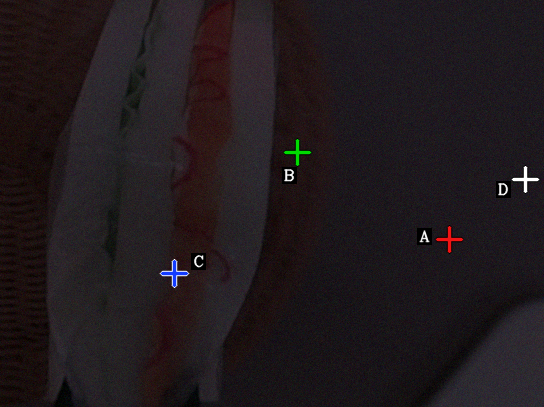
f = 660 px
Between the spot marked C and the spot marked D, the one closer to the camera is the spot marked C.
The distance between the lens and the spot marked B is 276 mm.
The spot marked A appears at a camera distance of 358 mm.
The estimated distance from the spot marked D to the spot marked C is 259 mm.
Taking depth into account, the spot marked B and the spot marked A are 122 mm apart.
